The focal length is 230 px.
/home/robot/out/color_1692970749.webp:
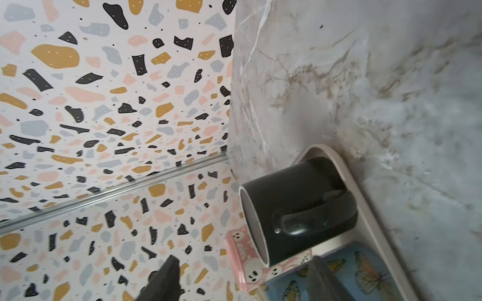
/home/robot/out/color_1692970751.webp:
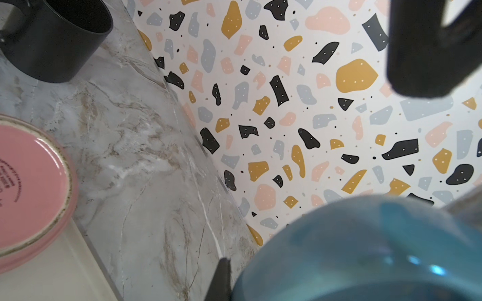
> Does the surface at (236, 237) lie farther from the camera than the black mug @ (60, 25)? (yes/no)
Yes.
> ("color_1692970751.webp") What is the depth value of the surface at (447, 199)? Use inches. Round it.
16
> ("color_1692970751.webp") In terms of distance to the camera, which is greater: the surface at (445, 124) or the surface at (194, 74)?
surface at (194, 74)
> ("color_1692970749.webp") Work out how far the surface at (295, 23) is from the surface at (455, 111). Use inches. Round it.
7
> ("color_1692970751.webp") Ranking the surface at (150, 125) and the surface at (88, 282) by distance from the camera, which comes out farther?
surface at (150, 125)
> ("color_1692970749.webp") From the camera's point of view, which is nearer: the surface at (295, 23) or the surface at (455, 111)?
surface at (455, 111)
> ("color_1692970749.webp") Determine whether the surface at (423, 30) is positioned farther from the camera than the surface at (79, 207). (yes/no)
No.
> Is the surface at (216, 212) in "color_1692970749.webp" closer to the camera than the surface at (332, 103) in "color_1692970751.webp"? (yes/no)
No.
